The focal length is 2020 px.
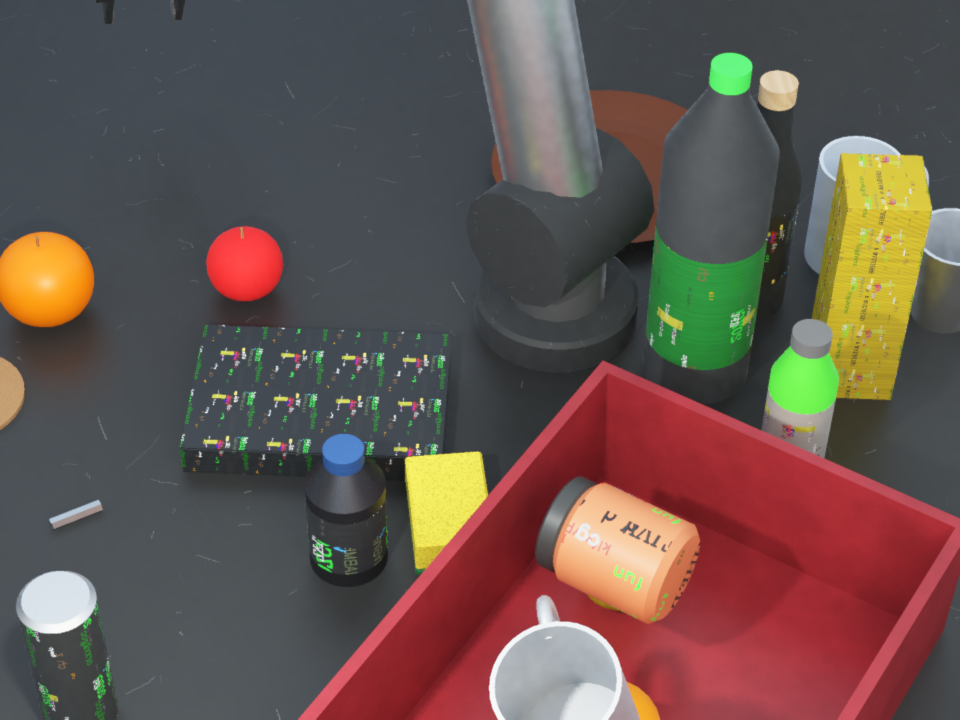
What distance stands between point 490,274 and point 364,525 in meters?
0.282

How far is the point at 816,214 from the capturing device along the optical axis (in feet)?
5.731

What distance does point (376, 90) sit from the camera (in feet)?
6.432

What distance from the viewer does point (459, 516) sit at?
5.006 ft

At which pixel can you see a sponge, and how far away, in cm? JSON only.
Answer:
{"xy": [441, 499], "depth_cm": 153.8}

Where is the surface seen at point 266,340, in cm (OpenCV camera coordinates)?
(-17.7, -1.6, 167.1)

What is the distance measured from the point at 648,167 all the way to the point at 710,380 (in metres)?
0.305

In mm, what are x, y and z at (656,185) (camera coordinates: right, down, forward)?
(163, -161, 1856)

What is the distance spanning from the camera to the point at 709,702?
1446mm

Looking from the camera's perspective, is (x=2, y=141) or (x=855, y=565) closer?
(x=855, y=565)

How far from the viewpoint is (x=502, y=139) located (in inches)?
62.37

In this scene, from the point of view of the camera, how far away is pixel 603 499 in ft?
4.625

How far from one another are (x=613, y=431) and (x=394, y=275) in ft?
1.010

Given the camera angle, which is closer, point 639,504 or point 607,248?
point 639,504

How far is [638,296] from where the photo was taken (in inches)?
69.08

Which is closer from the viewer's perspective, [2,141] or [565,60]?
[565,60]

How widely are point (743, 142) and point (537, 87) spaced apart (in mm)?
165

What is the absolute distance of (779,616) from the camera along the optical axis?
59.13 inches
